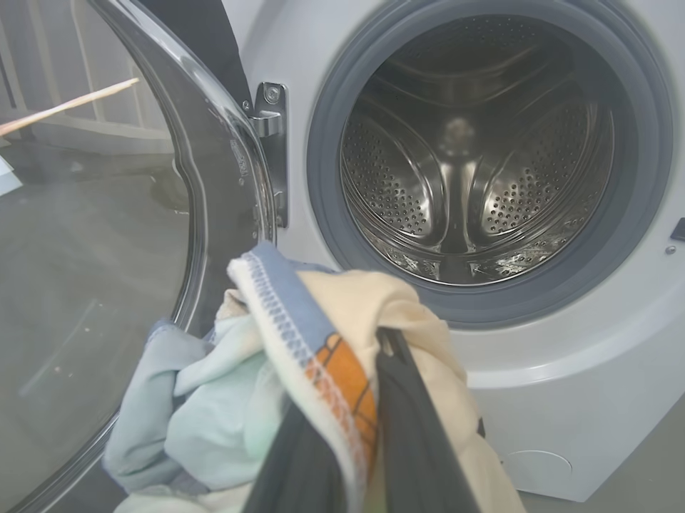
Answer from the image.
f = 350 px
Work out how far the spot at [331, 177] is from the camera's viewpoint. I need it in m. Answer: 0.353 m
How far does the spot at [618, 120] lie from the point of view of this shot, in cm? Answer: 29.1 cm
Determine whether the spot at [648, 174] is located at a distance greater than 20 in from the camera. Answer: nope
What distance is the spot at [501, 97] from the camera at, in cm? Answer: 54.9 cm
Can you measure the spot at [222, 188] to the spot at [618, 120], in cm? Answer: 33.9 cm
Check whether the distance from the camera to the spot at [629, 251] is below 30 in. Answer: yep
